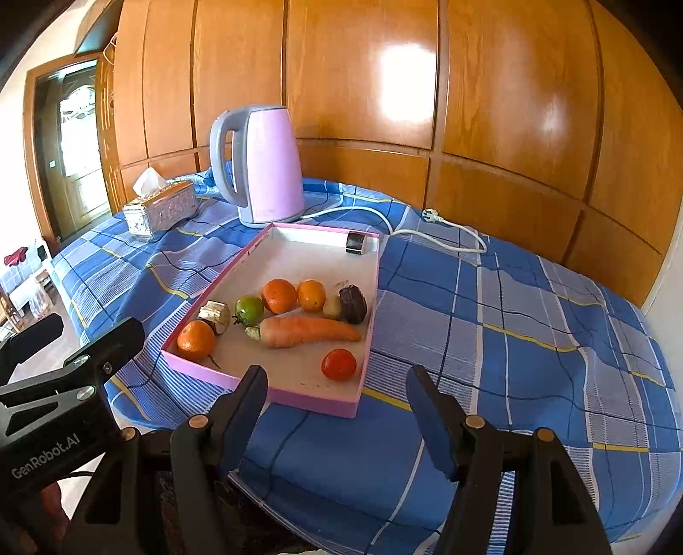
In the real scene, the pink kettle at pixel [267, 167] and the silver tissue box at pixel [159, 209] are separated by 28.0 centimeters, point to point.
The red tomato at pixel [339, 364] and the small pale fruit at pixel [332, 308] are 7.6 centimeters apart.
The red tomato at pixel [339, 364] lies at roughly 22.2 centimeters from the camera.
